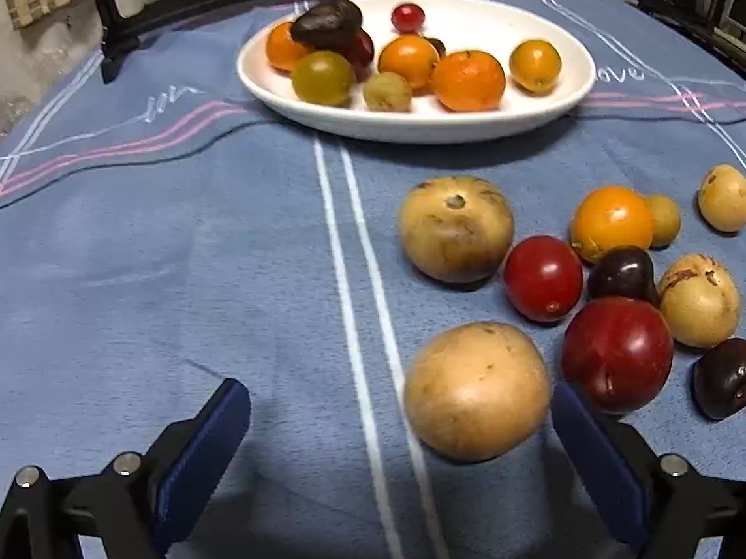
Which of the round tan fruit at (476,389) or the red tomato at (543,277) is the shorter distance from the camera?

That would be the round tan fruit.

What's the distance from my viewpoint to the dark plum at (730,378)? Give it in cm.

Maybe 10.5 cm.

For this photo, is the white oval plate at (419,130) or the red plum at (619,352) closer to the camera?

the red plum

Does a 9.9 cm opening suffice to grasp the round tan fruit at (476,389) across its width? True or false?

True

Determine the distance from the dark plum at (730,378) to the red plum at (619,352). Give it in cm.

Close to 5.8 cm.

